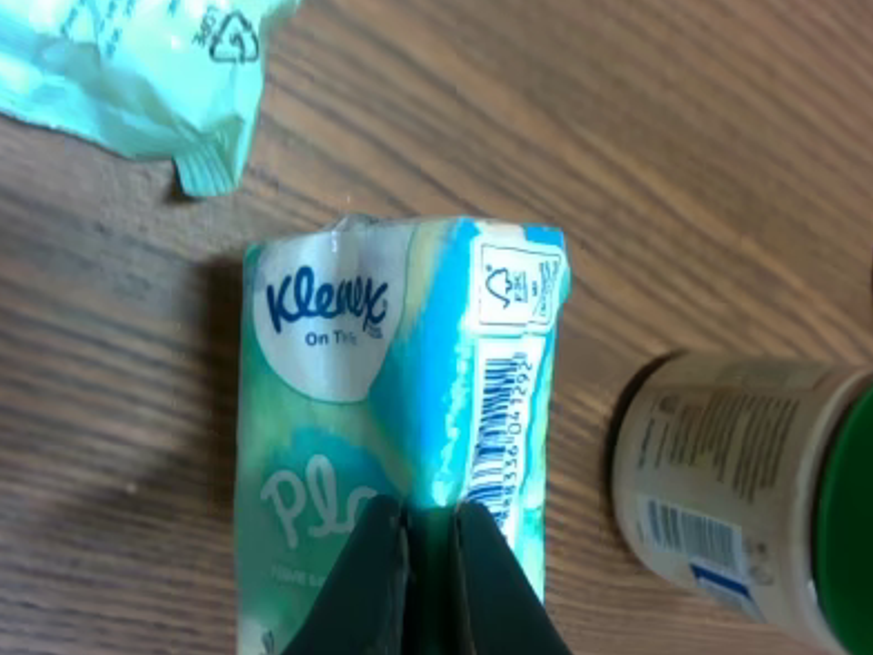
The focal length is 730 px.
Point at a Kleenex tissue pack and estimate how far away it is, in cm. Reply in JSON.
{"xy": [399, 310], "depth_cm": 9.6}
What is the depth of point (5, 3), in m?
0.11
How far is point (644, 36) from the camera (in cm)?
21.1
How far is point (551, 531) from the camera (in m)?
0.19
